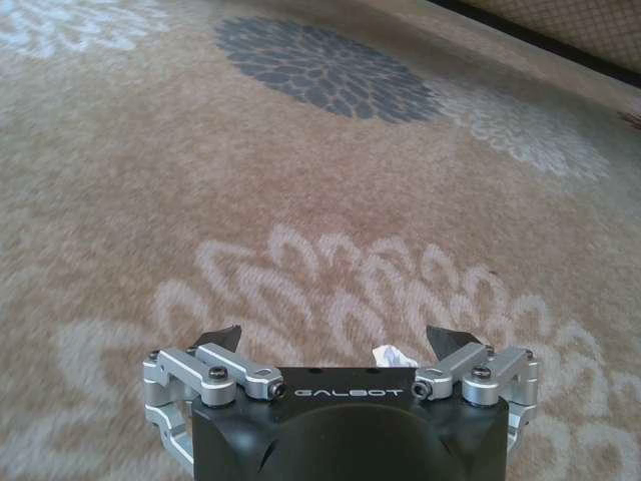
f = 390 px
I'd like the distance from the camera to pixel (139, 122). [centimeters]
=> About 35.7 cm
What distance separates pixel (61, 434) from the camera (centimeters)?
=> About 17.0 cm
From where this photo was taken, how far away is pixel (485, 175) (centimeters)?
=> About 47.9 cm
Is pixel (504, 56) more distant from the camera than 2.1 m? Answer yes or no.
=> No
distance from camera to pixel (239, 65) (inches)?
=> About 20.2 in
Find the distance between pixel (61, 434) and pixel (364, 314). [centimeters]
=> About 17.8 cm
